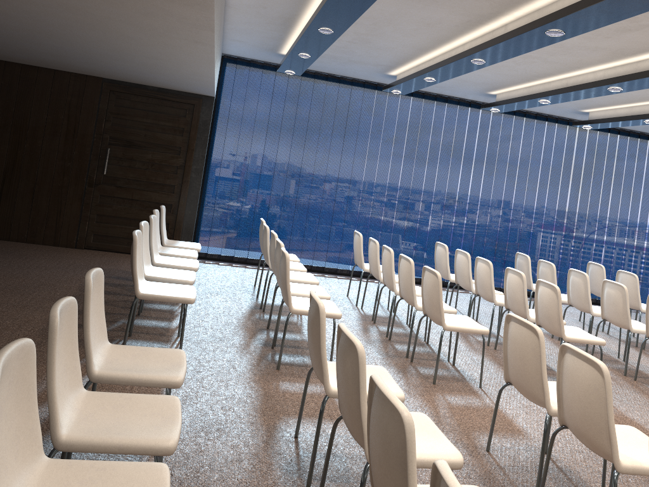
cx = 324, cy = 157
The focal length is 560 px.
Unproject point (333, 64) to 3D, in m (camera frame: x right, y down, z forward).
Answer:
(0.12, -1.35, 8.08)

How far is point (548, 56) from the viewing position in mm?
5908

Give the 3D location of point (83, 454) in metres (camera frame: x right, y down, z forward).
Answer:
(-1.19, 1.47, 2.75)

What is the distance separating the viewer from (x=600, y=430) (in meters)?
2.53

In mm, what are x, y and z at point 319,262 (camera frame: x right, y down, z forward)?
(-85, 1651, 8776)

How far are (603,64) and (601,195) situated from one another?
15.7 feet

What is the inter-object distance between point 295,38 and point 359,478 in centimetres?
506

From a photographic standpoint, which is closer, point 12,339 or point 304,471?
point 304,471

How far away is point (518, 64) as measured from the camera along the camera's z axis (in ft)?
21.2

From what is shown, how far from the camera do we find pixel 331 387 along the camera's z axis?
9.29 ft

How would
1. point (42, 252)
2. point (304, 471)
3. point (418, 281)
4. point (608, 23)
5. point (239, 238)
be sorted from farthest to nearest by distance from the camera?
point (418, 281), point (239, 238), point (42, 252), point (608, 23), point (304, 471)

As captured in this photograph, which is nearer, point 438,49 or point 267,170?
point 438,49

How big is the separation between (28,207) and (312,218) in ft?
13.3

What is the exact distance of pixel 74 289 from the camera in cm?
573

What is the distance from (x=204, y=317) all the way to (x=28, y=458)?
12.2 feet

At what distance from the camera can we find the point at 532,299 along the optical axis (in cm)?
938

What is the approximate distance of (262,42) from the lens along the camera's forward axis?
732cm

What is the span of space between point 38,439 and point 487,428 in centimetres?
298

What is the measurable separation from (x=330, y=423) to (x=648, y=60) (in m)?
4.55

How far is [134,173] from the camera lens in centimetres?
804

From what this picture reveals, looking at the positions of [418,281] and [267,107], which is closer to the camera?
[267,107]

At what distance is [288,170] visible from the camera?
8675mm

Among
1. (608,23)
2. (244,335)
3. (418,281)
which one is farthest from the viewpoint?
(418,281)
